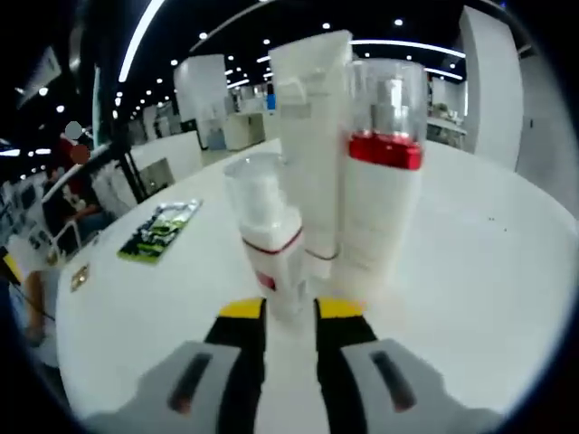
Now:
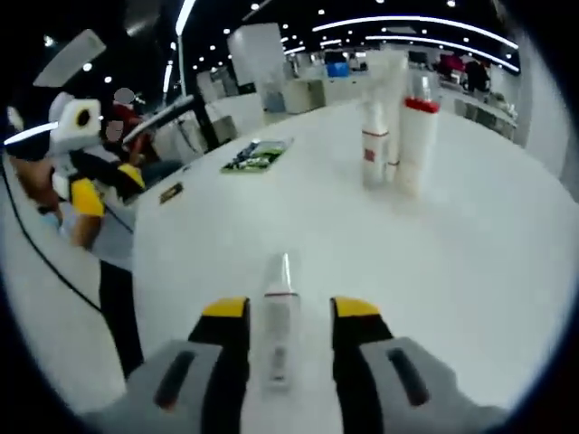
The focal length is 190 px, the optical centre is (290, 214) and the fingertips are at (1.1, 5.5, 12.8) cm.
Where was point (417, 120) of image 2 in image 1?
[383, 179]
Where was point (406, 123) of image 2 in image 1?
[352, 180]
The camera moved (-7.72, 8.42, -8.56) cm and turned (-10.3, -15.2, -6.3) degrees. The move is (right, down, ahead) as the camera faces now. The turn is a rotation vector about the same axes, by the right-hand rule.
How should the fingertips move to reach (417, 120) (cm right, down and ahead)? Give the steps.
In image 1: (383, 179)
Lens distortion: too large to triangulate
Depth by eye ≈ 15.2 cm
Right of the camera ≈ 13.7 cm
Down from the camera ≈ -10.2 cm
From the fingertips = (right, down, depth) - fingertips = (13.7, -10.2, 15.2) - (1.1, 5.5, 12.8) = (12.6, -15.7, 2.4) cm
Would closing now pinch that exact spot? no
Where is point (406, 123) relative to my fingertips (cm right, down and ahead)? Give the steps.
In image 1: (352, 180)
Lens distortion: too large to triangulate
Depth by eye ≈ 16.8 cm
Right of the camera ≈ 13.2 cm
Down from the camera ≈ -10.4 cm
From the fingertips = (right, down, depth) - fingertips = (13.2, -10.4, 16.8) - (1.1, 5.5, 12.8) = (12.1, -15.9, 4.0) cm
Would closing now pinch that exact spot? no
